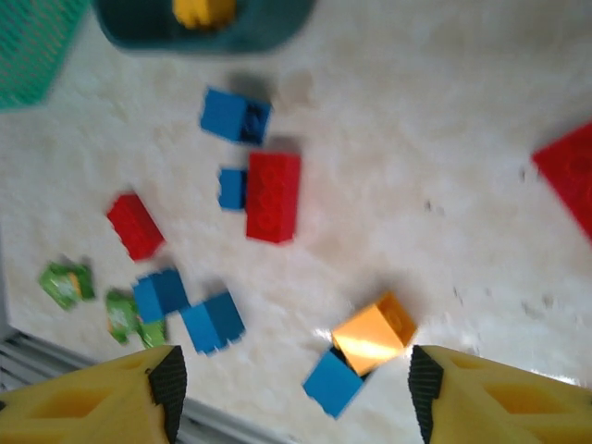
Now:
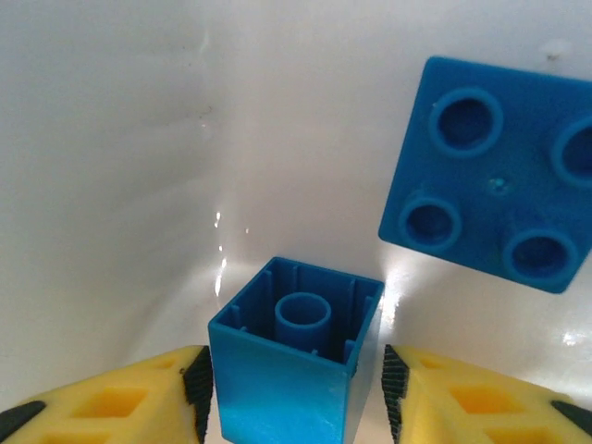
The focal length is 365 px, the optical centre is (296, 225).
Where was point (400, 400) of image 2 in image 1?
on the gripper
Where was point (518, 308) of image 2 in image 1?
out of view
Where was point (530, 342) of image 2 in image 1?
out of view
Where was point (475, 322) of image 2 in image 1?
out of view
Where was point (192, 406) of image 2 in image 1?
on the gripper
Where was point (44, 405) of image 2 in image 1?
on the gripper
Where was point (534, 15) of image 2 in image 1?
out of view
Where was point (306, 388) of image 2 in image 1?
out of view
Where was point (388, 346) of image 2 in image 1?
on the gripper
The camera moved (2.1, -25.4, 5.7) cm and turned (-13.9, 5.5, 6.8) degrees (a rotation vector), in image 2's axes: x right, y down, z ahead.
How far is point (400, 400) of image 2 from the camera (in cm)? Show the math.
Same point in image 1: it moves with the camera, so can't triangulate
Depth: about 8.0 cm
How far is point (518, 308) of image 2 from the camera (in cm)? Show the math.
Same point in image 1: out of view, so can't triangulate
Depth: about 8.2 cm
